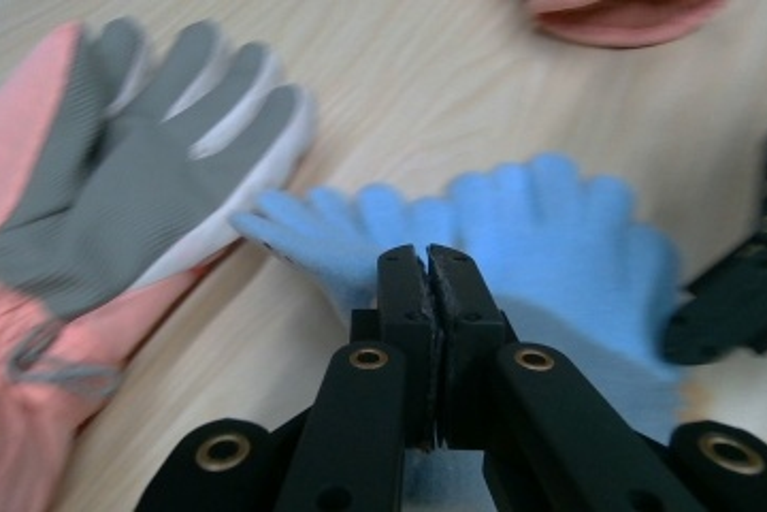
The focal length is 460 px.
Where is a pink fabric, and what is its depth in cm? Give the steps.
Location: (618, 24)
Edges: (537, 23), (704, 23)
Span in pixels = 704 - 537 = 167 px
Real span: about 8.3 cm
Distance = focal length * real span / span in pixels = 460 * 8.3 / 167 = 22.9 cm
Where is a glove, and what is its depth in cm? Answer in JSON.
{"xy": [90, 182], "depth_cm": 15.7}
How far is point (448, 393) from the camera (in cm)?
8.2
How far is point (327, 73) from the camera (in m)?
0.239
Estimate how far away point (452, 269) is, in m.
0.102
